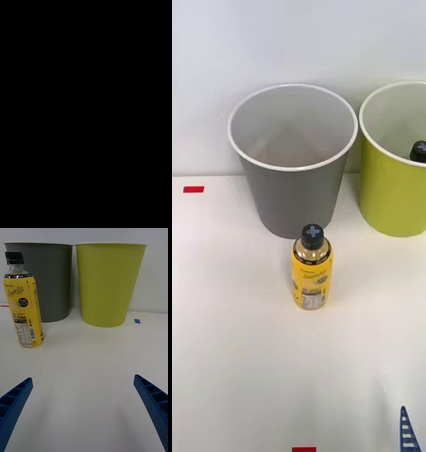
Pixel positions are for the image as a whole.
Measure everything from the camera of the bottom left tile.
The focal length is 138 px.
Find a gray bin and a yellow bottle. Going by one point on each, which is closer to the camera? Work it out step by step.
Gray bin: at (52, 280), depth ≈ 40.2 cm
Yellow bottle: at (23, 310), depth ≈ 29.1 cm
Compare the depths: 29.1 < 40.2
Answer: yellow bottle
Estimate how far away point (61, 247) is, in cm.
36.3
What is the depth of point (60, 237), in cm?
47.5
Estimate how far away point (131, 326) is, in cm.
46.9
